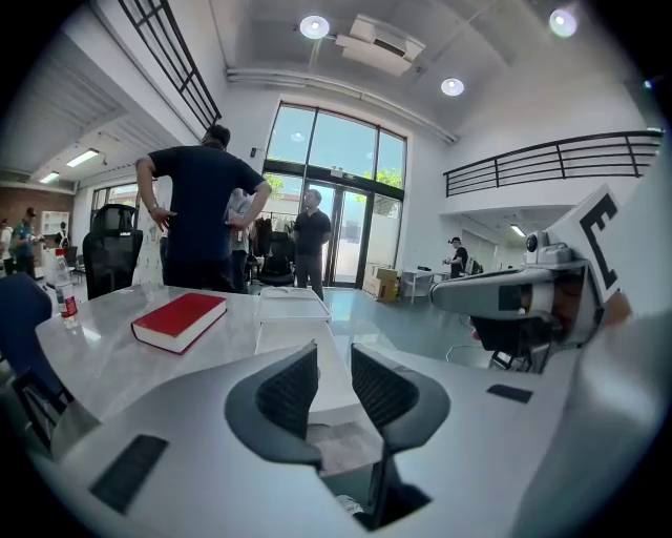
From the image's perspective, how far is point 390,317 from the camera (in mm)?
2433

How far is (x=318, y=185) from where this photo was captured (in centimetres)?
322.7

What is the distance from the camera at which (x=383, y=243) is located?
12.719 feet

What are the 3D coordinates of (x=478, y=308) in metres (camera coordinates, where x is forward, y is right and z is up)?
(0.101, 0.115, -0.031)

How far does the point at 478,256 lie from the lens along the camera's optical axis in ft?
15.121

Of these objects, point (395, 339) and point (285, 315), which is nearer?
point (285, 315)

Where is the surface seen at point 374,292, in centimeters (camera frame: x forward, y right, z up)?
(322.9, 80.1, -47.6)

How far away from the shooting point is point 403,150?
3.590 metres

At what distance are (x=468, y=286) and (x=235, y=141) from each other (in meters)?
4.045

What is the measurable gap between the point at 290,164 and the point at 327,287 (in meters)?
2.812

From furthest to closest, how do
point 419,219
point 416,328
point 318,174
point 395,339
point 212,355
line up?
point 419,219
point 318,174
point 416,328
point 395,339
point 212,355

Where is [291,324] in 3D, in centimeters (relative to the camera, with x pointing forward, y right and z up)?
(38.1, -11.1, -13.7)

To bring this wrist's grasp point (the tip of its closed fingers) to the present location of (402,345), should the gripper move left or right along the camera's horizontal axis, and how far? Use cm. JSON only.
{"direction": "right", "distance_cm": 80.1}

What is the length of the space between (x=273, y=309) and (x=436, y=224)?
471.7 cm

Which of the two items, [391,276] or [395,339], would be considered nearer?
[395,339]

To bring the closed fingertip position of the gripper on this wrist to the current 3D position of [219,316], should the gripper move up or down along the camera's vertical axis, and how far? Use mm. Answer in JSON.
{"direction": "down", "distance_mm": 105}

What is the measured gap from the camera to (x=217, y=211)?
778 millimetres

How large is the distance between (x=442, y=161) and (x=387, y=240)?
3055mm

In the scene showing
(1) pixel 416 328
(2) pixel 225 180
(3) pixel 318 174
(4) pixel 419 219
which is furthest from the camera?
(4) pixel 419 219

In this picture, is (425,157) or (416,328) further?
(425,157)

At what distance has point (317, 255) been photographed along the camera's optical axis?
206.5 cm

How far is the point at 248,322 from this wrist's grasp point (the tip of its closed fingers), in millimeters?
475

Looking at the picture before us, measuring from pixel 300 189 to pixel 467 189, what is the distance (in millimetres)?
4145

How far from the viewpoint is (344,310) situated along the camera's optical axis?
2.550 metres

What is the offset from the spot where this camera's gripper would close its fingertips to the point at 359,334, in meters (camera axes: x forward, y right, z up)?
(0.387, 0.070, -0.160)

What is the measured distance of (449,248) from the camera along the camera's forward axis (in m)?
4.098

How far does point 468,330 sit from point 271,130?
5.424 meters
